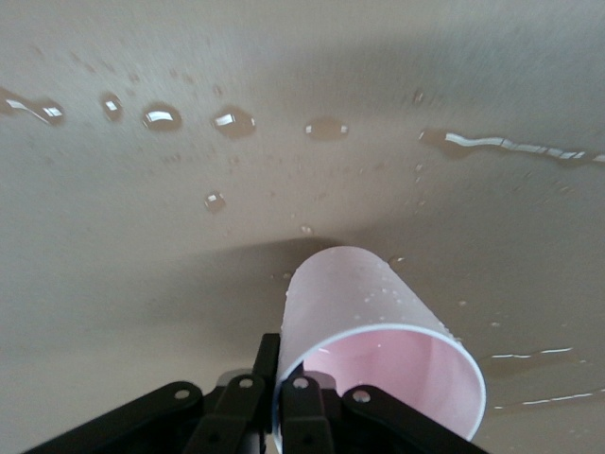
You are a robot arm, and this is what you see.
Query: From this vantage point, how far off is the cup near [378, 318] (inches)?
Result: 4.8
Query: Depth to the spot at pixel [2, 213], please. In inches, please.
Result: 8.0
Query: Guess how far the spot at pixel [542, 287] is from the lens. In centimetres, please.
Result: 22.3
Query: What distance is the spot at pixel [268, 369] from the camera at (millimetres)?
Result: 131
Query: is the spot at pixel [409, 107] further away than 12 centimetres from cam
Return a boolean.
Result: true
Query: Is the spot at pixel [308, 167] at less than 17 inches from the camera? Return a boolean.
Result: true
